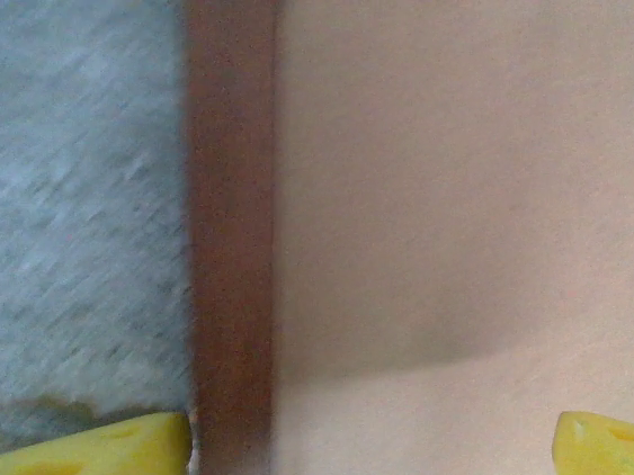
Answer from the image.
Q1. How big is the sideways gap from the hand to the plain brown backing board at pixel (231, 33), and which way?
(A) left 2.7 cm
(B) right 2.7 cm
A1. (A)

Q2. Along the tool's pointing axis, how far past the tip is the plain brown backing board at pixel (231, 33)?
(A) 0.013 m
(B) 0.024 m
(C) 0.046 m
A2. (B)

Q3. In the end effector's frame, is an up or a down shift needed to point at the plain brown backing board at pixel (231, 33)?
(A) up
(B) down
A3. (A)

